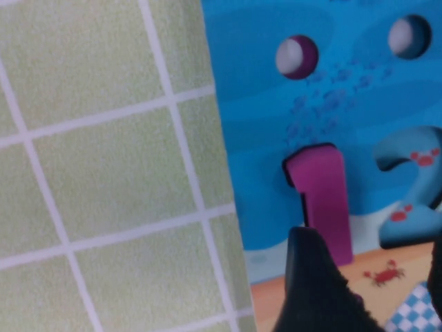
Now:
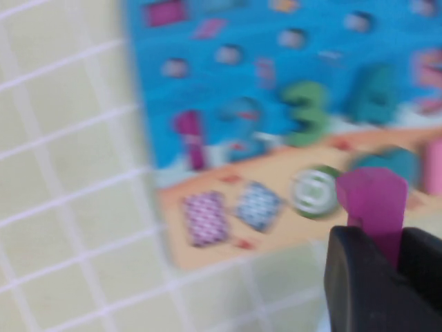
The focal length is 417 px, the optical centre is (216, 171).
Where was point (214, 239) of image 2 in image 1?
out of view
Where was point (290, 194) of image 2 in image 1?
out of view
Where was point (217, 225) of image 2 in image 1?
out of view
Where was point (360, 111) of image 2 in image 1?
out of view
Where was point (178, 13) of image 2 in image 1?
out of view
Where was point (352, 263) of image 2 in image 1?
on the gripper
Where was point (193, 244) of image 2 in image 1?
out of view
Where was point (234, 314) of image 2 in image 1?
out of view
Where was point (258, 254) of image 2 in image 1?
out of view
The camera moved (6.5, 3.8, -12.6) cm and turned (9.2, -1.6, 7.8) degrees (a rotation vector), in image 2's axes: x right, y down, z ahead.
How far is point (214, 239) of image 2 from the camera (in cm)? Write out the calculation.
Same point in image 1: out of view, so can't triangulate
Depth ≈ 25.7 cm
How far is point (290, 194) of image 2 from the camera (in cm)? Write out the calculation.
Same point in image 1: out of view, so can't triangulate
Depth ≈ 25.5 cm
